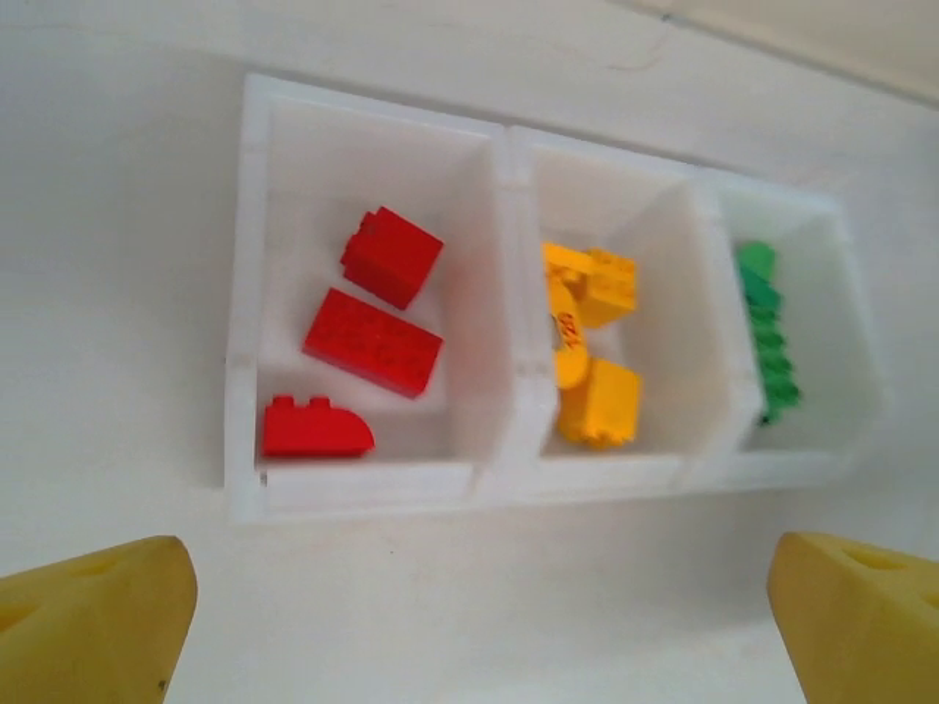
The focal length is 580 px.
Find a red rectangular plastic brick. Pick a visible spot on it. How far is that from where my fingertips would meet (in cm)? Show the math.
Where the fingertips would meet: pixel (479, 565), depth ≈ 9.4 cm
Red rectangular plastic brick: pixel (354, 336), depth ≈ 28.1 cm
Forward = object depth - fingertip depth = 28.1 - 9.4 = 18.7 cm
Right of the fingertips ≈ -5.8 cm
Down from the fingertips ≈ -4.2 cm
Distance = √(forward² + right² + down²) = √(18.7² + (-5.8)² + (-4.2)²) = 20.0 cm
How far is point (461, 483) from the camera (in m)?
0.260
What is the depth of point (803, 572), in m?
0.085
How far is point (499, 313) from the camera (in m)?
0.257
